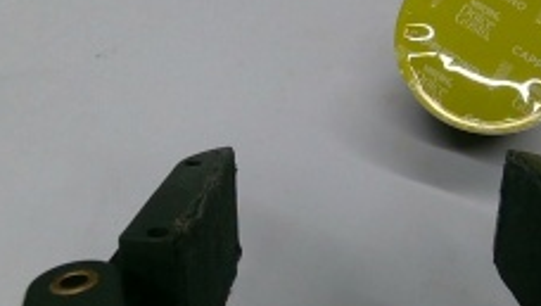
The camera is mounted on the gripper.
**So how far away from us is the capsule located at (494, 34) in this picture, in mm?**
134 millimeters

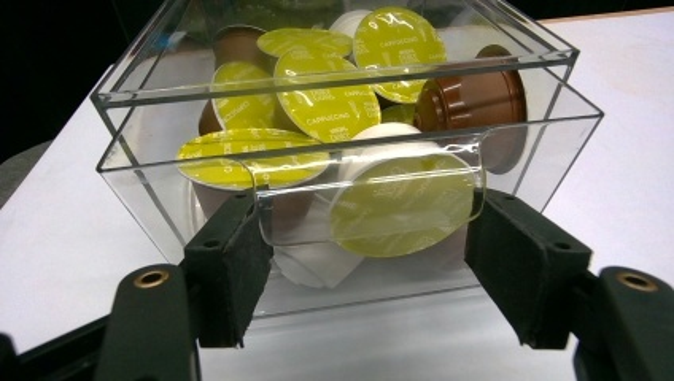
**So how far away from us is the spot at (647, 335) in this picture, in mm?**
54 millimeters

